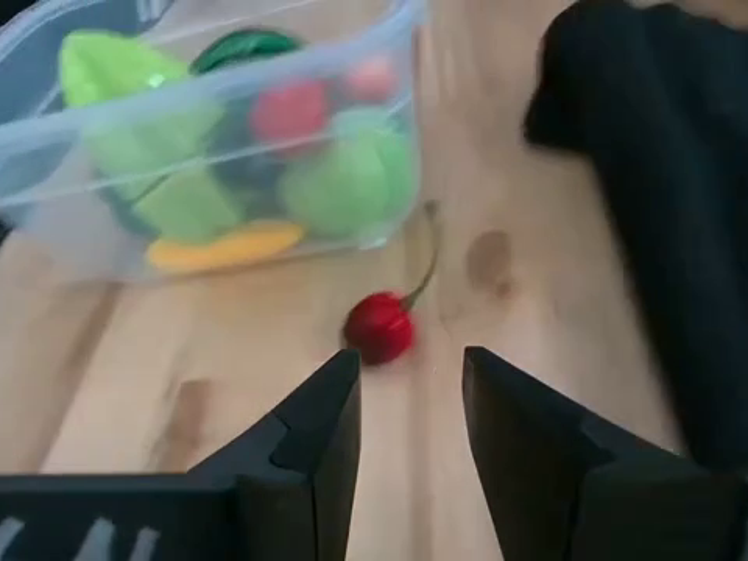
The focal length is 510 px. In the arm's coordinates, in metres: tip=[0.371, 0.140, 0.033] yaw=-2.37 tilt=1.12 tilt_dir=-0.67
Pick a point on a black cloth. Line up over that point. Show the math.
Black cloth: pixel (706, 203)
Going straight down, the gripper lands at: (450, 448)
Error right in the image: about 0.085 m
Error up in the image: about 0.059 m
Image right, in the arm's axes = (cos(yaw), sin(yaw)) = (cos(-2.37), sin(-2.37)) = (-0.717, -0.697)
Image up, in the arm's axes = (-sin(yaw), cos(yaw)) = (0.697, -0.717)
Move = error right * image right + error up * image up = 0.085 * (-0.717, -0.697) + 0.059 * (0.697, -0.717) = (-0.020, -0.102) m
Target = tip + move = (0.371, 0.140) + (-0.020, -0.102) = (0.351, 0.038) m
Distance to move = sqrt((-0.020)^2 + (-0.102)^2) = 0.104 m
Already lined up (within 0.02 m)? 0.104 >= 0.02, so no
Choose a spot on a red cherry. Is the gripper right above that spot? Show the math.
Red cherry: pixel (381, 326)
Going straight down, the gripper lands at: (450, 448)
Error right in the image: about -0.016 m
Error up in the image: about 0.035 m
Image right, in the arm's axes = (cos(yaw), sin(yaw)) = (cos(-2.37), sin(-2.37)) = (-0.717, -0.697)
Image up, in the arm's axes = (-sin(yaw), cos(yaw)) = (0.697, -0.717)
Move = error right * image right + error up * image up = -0.016 * (-0.717, -0.697) + 0.035 * (0.697, -0.717) = (0.036, -0.014) m
Target = tip + move = (0.371, 0.140) + (0.036, -0.014) = (0.407, 0.126) m
Distance to move = sqrt(0.036^2 + (-0.014)^2) = 0.039 m
Lined up (within 0.02 m)? 0.039 >= 0.02, so no
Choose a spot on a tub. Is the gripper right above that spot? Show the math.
Tub: pixel (3, 148)
Going straight down, the gripper lands at: (450, 448)
Error right in the image: about -0.106 m
Error up in the image: about 0.062 m
Image right, in the arm's axes = (cos(yaw), sin(yaw)) = (cos(-2.37), sin(-2.37)) = (-0.717, -0.697)
Image up, in the arm's axes = (-sin(yaw), cos(yaw)) = (0.697, -0.717)
Move = error right * image right + error up * image up = -0.106 * (-0.717, -0.697) + 0.062 * (0.697, -0.717) = (0.119, 0.029) m
Target = tip + move = (0.371, 0.140) + (0.119, 0.029) = (0.490, 0.169) m
Distance to move = sqrt(0.119^2 + 0.029^2) = 0.122 m
Lined up (within 0.02 m)? 0.122 >= 0.02, so no
